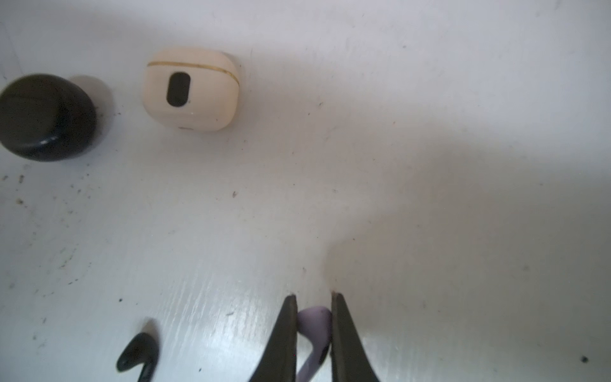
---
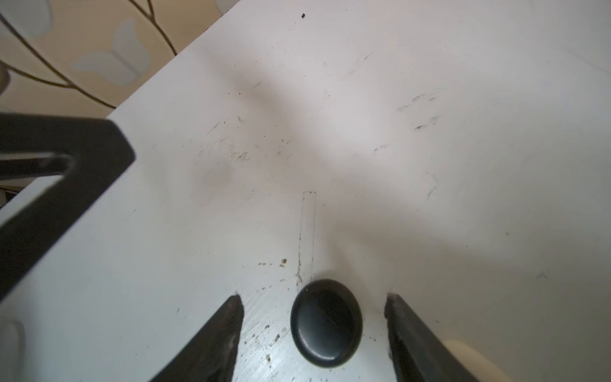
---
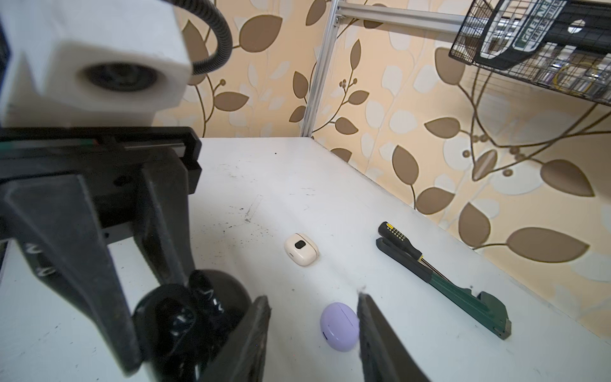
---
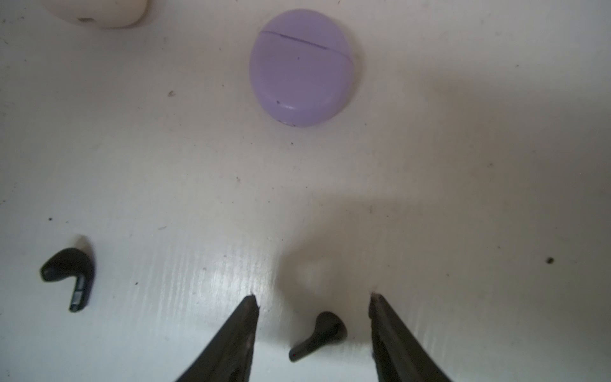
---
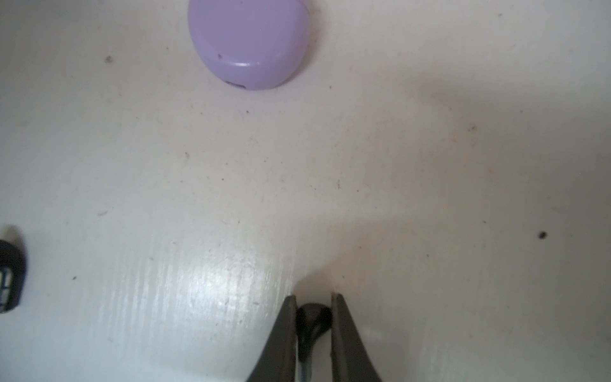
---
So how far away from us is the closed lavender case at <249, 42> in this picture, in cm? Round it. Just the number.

8

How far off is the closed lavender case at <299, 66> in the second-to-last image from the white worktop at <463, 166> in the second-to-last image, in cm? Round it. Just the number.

9

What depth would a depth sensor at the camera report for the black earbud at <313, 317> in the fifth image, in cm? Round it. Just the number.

9

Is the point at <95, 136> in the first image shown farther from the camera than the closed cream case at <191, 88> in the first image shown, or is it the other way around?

point at <95, 136> in the first image shown

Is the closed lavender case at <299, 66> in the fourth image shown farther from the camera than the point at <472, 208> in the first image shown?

no

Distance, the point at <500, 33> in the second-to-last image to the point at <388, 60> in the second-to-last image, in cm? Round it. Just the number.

6

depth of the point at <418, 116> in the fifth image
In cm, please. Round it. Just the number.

10

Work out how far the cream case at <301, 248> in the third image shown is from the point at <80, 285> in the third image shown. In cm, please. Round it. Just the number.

27

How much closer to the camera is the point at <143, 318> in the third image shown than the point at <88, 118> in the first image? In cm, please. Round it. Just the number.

4

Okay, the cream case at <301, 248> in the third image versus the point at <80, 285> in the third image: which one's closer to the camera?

point at <80, 285> in the third image

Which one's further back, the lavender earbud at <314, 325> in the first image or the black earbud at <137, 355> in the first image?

black earbud

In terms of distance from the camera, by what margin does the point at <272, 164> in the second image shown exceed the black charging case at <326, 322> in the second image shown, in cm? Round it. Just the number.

7

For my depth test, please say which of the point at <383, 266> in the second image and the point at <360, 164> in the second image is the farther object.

point at <360, 164> in the second image

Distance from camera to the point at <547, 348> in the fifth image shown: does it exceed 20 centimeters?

no

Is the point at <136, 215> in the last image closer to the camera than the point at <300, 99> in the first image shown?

yes

